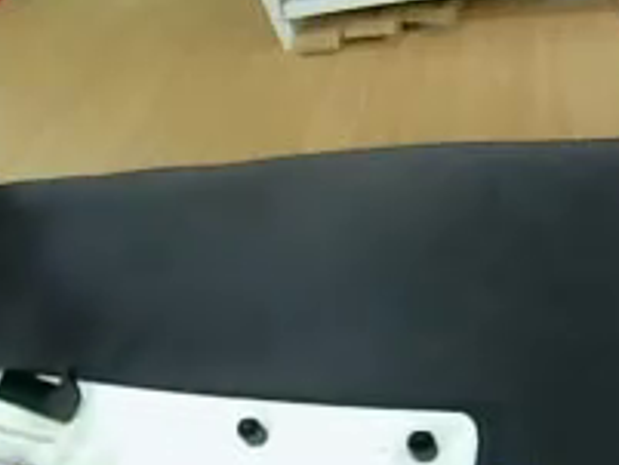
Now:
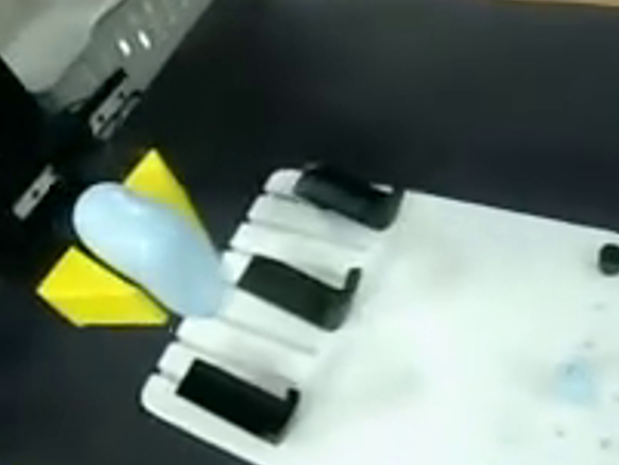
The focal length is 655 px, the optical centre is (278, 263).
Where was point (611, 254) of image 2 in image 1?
[250, 427]
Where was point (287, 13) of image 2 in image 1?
[29, 210]
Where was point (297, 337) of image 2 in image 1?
out of view
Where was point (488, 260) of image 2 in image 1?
[150, 442]
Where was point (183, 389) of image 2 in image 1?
out of view
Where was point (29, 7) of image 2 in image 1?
out of view
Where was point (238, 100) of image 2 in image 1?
out of view
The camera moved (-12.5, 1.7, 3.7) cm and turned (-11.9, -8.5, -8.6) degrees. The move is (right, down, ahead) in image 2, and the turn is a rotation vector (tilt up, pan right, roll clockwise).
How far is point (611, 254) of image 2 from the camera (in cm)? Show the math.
Same point in image 1: (250, 427)
Lens distortion: too large to triangulate
Estimated depth ≈ 26.6 cm
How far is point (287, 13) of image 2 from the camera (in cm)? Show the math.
Same point in image 1: (29, 210)
Lens distortion: too large to triangulate
Estimated depth ≈ 49.5 cm
